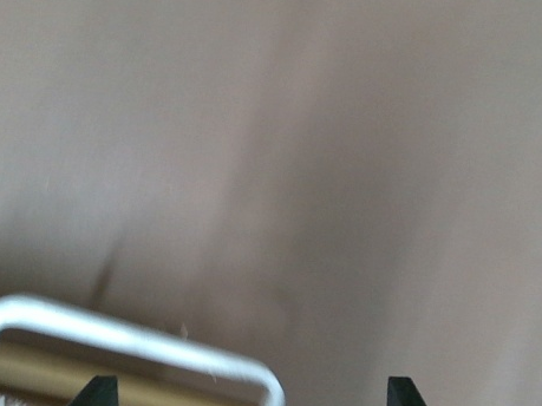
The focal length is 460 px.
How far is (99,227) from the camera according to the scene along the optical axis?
0.387m

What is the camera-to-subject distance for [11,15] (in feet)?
1.205

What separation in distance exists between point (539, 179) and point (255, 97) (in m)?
0.320

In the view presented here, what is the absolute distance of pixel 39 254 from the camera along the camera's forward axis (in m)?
0.377

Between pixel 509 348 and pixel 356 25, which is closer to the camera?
pixel 356 25

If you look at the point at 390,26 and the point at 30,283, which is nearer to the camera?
the point at 30,283

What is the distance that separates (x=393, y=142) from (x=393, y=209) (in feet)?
0.216

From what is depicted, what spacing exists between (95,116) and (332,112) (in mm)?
209

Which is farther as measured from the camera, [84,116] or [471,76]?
[471,76]

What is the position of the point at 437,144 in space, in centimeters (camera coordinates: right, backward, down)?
(16.8, -45.7, -5.9)

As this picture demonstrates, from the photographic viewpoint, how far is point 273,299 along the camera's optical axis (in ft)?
1.388

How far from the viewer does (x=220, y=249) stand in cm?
41.1

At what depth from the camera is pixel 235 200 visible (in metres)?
0.413

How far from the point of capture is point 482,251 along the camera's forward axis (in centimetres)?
47.3

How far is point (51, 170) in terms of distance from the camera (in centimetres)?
37.7

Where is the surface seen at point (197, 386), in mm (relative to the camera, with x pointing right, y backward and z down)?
(-66, -408, 165)

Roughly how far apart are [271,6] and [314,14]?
4.1 cm
